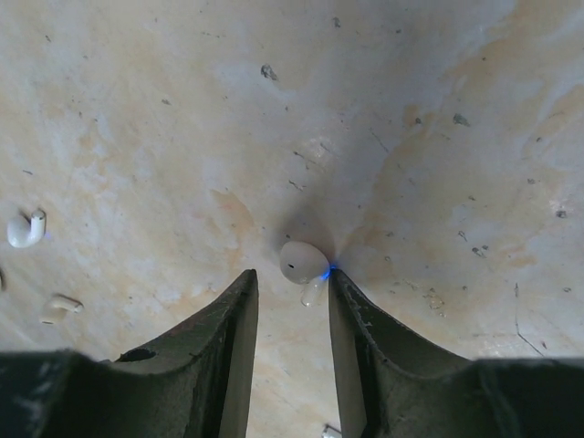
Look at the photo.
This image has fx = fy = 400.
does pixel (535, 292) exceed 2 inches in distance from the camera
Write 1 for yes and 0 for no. 1
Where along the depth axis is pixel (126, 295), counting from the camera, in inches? 9.0
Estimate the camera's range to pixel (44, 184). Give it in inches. 8.1
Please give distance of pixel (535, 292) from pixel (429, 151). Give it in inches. 2.2
